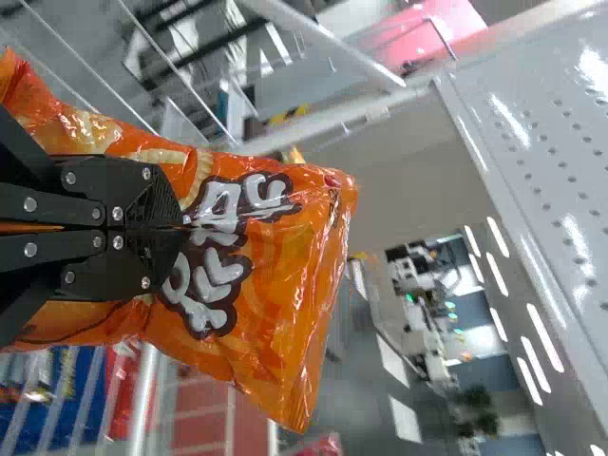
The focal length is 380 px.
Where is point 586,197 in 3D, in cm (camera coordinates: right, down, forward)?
(20.4, -2.1, 27.2)

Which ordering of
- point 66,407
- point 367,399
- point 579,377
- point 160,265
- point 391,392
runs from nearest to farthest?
point 160,265
point 579,377
point 66,407
point 367,399
point 391,392

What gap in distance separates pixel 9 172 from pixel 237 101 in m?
2.107

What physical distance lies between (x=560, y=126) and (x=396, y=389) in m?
6.405

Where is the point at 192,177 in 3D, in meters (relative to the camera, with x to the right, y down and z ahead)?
(-0.062, -0.026, 0.199)

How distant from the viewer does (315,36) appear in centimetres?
35.9

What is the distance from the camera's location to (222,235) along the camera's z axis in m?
0.178

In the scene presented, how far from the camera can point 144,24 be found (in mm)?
2108

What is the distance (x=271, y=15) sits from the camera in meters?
0.340

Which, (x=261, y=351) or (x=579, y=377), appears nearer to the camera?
(x=261, y=351)

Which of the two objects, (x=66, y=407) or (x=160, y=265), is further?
(x=66, y=407)

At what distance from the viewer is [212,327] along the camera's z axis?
169 mm

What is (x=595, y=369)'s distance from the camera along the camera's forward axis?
0.219m

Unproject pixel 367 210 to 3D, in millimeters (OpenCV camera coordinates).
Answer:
(319, -84, 2038)

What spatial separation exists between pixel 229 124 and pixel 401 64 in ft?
3.256

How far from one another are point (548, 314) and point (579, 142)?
0.486ft

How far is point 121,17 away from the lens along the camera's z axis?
2.117 m

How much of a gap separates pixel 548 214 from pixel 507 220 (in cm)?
2.8

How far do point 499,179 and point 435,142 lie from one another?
1.498 m

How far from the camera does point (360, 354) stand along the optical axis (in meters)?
4.894

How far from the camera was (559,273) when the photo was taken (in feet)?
0.831

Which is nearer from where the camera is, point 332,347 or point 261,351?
point 261,351

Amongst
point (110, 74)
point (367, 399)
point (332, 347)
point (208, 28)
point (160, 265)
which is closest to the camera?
point (160, 265)
